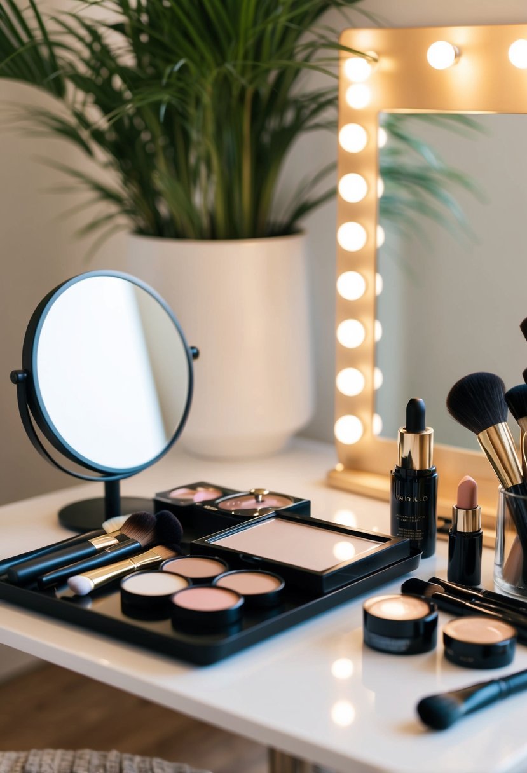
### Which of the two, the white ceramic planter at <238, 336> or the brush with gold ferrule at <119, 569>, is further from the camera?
Farther: the white ceramic planter

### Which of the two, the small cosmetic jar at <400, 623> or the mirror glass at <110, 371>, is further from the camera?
Farther: the mirror glass

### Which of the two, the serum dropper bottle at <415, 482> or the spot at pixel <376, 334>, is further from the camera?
Farther: the spot at pixel <376, 334>

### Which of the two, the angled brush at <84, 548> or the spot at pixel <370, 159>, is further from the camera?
Farther: the spot at pixel <370, 159>

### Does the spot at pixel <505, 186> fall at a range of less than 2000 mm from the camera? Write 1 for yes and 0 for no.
1

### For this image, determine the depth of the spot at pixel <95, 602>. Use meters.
The camera is 0.97 m from the spot at pixel <95, 602>.

